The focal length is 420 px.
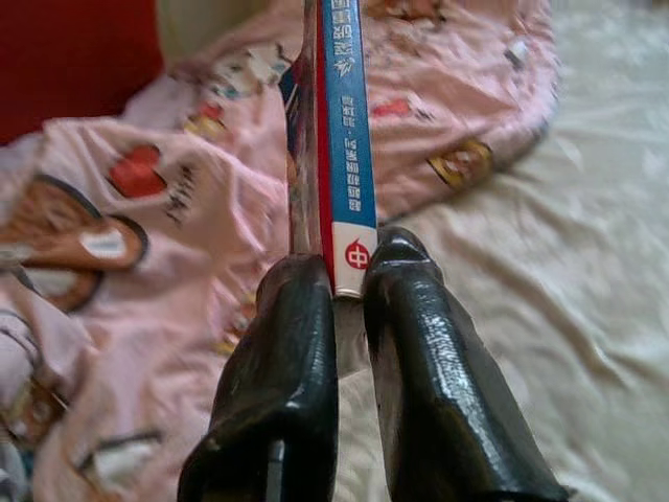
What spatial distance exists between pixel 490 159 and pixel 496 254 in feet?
0.440

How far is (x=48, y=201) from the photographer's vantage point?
1.450ft

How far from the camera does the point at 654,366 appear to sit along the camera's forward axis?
1.175 ft

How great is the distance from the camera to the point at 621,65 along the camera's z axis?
0.670 metres

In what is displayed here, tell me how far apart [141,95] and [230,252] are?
0.472 metres

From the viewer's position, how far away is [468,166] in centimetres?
51.2

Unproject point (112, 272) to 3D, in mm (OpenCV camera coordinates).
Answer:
(-227, 25, 436)

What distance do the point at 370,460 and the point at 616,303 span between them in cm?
27.9

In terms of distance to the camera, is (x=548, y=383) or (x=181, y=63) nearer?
(x=548, y=383)

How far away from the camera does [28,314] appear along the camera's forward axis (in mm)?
377

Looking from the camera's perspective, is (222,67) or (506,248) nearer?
(506,248)

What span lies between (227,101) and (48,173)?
0.346 metres

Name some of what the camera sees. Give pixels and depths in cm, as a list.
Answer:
- thin book (332, 137): 11.2 cm

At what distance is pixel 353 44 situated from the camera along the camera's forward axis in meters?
0.129

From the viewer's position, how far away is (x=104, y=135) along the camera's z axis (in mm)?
485

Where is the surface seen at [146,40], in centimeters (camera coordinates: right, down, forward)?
(-34.0, -38.5, 77.4)

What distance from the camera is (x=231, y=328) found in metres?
0.412
